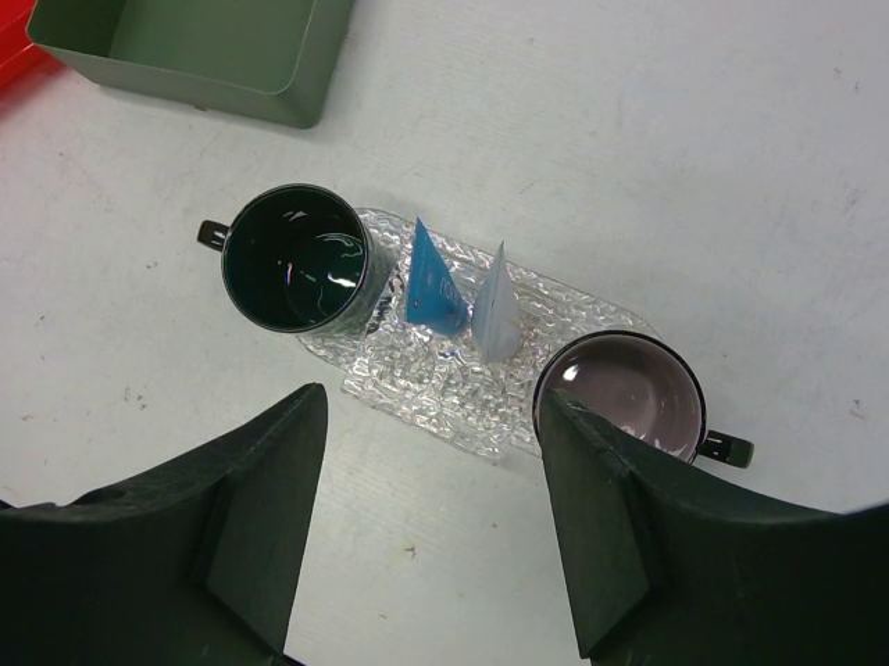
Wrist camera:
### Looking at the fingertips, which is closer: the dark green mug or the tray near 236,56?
Closer one's the dark green mug.

